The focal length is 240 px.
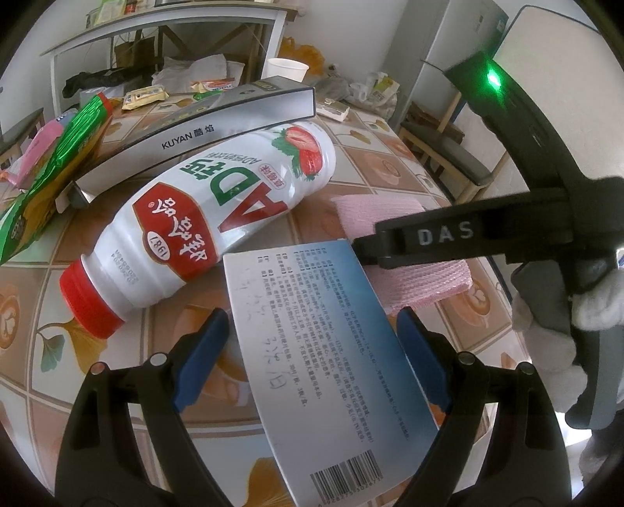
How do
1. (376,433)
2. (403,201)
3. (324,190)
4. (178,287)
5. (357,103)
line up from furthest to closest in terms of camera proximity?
1. (357,103)
2. (324,190)
3. (403,201)
4. (178,287)
5. (376,433)

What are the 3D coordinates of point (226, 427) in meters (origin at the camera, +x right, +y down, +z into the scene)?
(-0.041, 0.085, 0.085)

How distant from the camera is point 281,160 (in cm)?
13.3

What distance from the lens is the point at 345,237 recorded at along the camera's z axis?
192 mm

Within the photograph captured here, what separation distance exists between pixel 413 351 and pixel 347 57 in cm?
221.7

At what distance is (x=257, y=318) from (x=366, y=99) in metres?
1.55

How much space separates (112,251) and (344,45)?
2200 mm

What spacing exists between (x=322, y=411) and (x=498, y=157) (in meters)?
1.60

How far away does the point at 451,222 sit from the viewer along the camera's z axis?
7.9 centimetres

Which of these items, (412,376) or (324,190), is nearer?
(412,376)

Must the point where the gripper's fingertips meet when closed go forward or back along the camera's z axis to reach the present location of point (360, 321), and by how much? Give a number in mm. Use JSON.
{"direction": "back", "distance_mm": 25}

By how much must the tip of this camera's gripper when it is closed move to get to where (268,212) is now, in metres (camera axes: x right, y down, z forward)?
(-0.025, -0.055, 0.003)

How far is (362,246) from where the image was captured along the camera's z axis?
148 millimetres

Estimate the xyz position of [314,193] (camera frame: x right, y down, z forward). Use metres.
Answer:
(0.001, -0.050, 0.219)

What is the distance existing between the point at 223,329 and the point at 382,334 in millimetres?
75

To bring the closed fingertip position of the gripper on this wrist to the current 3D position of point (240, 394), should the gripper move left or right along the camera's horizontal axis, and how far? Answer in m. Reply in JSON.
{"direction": "left", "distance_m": 0.036}

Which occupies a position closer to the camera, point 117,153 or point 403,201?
point 117,153

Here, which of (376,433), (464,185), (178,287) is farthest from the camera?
(464,185)

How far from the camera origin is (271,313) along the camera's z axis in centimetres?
10.1

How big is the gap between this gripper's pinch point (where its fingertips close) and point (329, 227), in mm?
82

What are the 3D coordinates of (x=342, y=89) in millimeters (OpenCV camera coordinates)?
(168, -917, 1170)

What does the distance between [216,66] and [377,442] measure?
5.021ft

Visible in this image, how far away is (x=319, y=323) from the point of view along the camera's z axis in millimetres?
102

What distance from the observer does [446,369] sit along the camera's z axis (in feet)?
0.21

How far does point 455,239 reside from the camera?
7.8 cm

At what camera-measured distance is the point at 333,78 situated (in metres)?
1.18

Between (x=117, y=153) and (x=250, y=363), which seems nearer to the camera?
(x=250, y=363)
